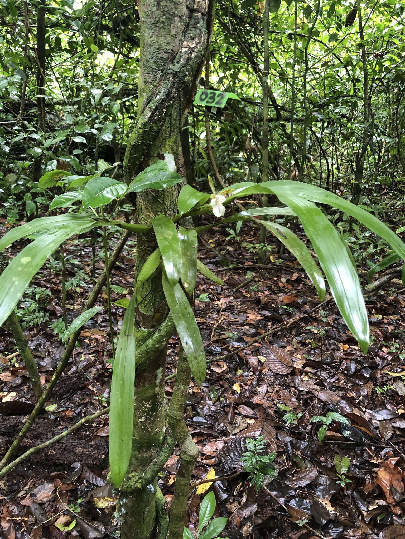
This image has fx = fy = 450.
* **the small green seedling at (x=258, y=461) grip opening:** 9.5 centimeters.
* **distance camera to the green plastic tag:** 101.8 centimeters.
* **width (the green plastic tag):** 3.7 centimeters.
